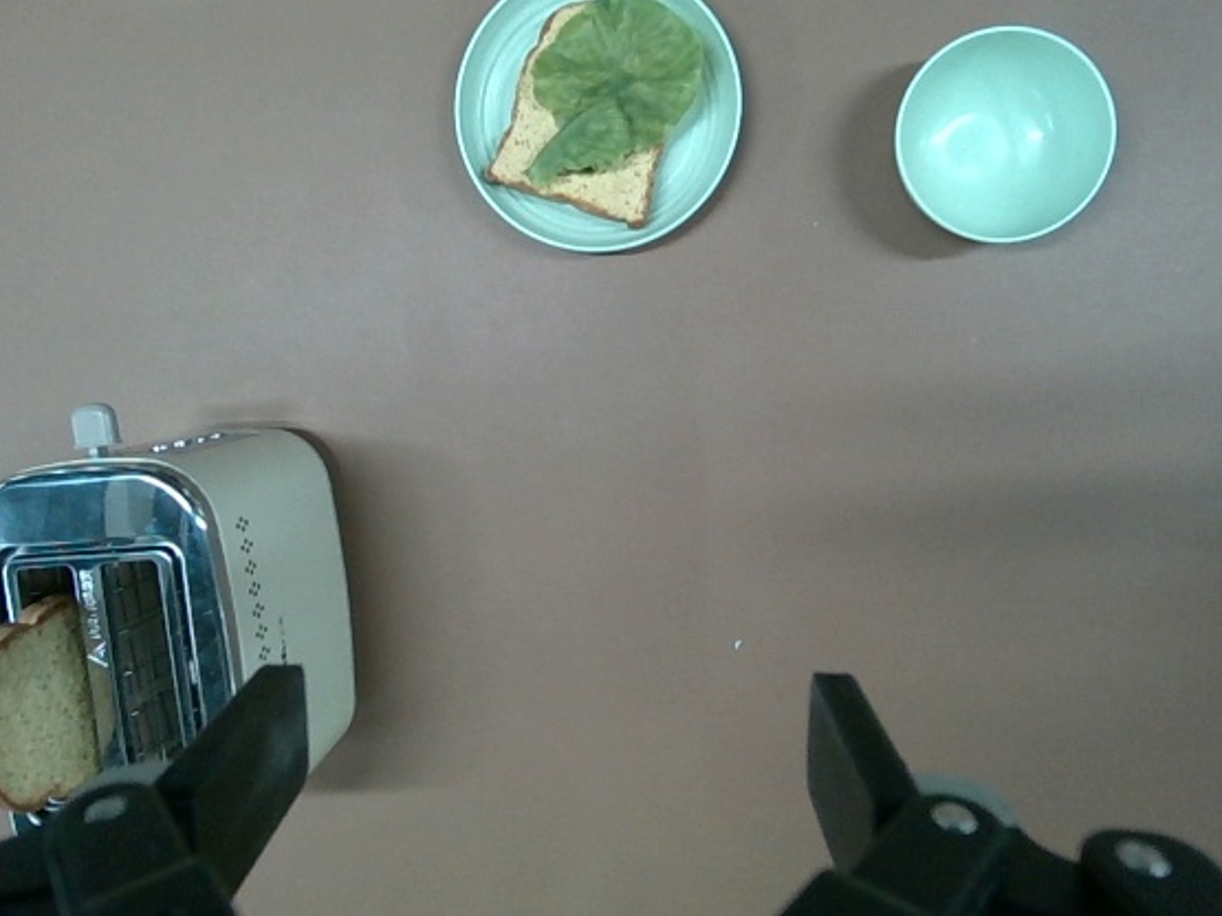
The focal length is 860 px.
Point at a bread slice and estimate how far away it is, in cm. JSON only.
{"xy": [25, 729], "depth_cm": 46.3}
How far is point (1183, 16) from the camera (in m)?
0.573
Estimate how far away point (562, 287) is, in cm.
62.2
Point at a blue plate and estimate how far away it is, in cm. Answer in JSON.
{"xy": [701, 146], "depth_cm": 59.9}
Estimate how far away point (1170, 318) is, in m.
0.587
